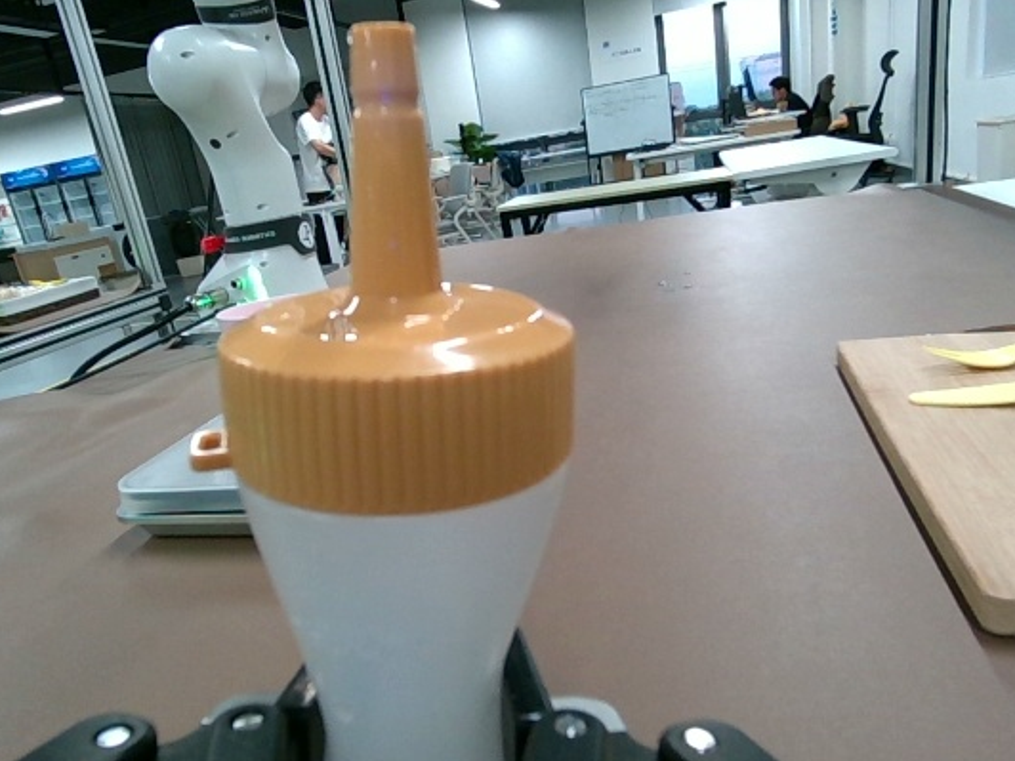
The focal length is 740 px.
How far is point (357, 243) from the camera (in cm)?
10.2
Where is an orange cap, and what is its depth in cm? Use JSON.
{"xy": [405, 393], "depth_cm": 8.8}
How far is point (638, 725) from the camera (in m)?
0.250
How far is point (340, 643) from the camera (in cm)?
10.5
